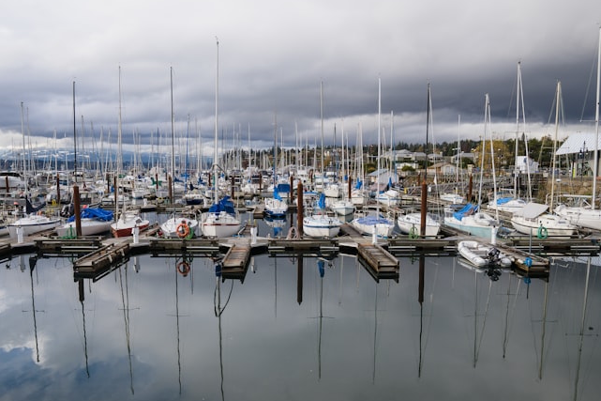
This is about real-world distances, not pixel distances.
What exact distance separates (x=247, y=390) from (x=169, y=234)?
20.0m

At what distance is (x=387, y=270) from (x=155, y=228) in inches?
709

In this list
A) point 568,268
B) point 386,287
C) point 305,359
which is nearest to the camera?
point 305,359

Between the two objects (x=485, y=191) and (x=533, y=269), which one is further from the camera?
(x=485, y=191)

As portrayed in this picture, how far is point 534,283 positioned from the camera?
22.4 m

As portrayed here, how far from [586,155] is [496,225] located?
37.7 meters

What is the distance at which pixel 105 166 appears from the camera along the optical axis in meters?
59.1

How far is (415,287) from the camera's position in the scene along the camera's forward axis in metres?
21.4

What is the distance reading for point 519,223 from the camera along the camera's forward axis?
1319 inches

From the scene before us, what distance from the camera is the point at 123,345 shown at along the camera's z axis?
14.0 meters

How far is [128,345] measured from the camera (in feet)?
46.1

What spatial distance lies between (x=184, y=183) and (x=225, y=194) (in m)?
16.8

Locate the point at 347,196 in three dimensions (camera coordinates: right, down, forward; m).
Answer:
(5.40, -0.33, 54.51)

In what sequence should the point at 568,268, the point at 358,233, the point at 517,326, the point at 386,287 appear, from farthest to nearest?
the point at 358,233 > the point at 568,268 > the point at 386,287 > the point at 517,326

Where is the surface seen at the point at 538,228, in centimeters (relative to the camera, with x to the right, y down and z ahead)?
(1547, 191, 3097)

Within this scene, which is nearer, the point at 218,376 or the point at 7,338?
the point at 218,376

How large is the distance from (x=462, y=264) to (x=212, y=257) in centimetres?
1442

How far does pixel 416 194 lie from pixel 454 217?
2813 centimetres

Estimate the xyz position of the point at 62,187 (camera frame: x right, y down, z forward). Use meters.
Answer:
(-36.04, -1.92, 67.55)

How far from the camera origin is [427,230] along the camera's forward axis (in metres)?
32.2

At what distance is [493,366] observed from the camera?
42.7ft

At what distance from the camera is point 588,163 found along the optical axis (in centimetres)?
6134

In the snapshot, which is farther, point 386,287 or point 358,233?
point 358,233
